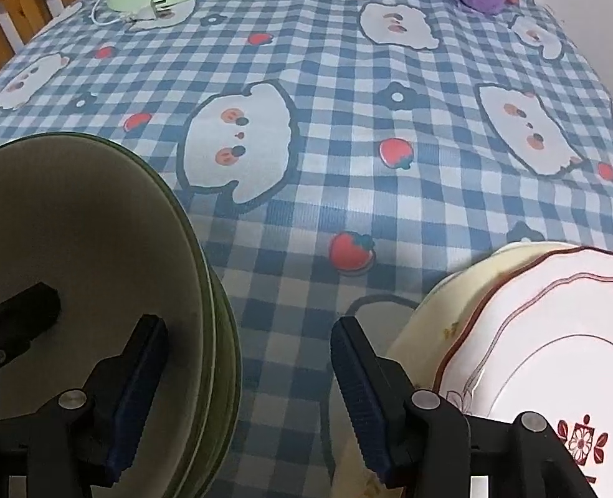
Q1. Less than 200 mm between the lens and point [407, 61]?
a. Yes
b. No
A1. b. No

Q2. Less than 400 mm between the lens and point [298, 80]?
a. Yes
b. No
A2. a. Yes

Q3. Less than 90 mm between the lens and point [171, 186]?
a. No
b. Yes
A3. a. No

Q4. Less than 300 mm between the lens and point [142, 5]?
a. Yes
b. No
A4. b. No

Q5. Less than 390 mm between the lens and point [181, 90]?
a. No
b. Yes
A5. b. Yes

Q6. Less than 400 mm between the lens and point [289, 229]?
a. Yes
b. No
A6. a. Yes

